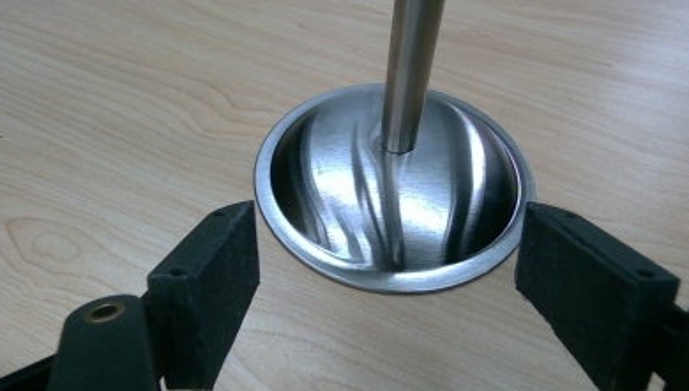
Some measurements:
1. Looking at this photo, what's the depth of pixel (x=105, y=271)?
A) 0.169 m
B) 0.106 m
A) 0.169 m
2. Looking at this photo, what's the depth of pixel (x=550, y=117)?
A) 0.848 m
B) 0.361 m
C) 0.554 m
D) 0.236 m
D) 0.236 m
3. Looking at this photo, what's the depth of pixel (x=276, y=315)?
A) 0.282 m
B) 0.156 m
B) 0.156 m
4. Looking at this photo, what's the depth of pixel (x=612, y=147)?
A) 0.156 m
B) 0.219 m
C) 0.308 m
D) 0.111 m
B) 0.219 m
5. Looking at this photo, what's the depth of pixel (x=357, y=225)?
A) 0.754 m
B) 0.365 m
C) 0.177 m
C) 0.177 m
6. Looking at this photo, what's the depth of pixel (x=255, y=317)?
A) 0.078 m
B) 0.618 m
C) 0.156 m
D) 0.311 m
C) 0.156 m
